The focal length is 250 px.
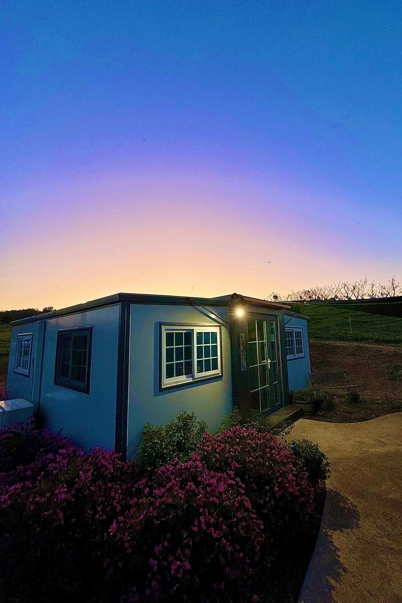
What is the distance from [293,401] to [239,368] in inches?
126

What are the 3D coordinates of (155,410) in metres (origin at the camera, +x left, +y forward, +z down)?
(0.84, 4.71, 2.04)

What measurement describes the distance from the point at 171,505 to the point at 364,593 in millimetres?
2045

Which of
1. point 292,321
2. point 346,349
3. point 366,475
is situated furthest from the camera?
point 346,349

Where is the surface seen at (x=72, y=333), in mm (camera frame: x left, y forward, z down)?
(3021, 5922, 762)

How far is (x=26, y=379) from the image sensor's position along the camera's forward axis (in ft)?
26.6

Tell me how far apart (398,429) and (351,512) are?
4226 millimetres

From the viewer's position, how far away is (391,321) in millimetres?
23359

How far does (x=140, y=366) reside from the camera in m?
4.57

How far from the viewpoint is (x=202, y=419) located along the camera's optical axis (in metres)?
5.48

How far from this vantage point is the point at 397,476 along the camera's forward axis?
4.41 metres

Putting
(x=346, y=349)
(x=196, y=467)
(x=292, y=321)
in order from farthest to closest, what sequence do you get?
(x=346, y=349), (x=292, y=321), (x=196, y=467)

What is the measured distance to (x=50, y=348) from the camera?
684cm

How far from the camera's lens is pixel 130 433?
430 centimetres

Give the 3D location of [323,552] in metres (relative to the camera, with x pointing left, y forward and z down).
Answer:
(-1.43, 2.93, 2.93)

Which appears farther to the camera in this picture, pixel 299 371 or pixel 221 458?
pixel 299 371

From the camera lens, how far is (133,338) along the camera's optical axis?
4.55m

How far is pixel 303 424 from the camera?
7059mm

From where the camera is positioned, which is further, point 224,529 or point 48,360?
point 48,360

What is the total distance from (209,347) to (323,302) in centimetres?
317

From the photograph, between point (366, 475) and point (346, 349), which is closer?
point (366, 475)

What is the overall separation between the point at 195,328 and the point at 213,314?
67 cm

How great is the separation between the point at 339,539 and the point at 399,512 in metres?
1.16
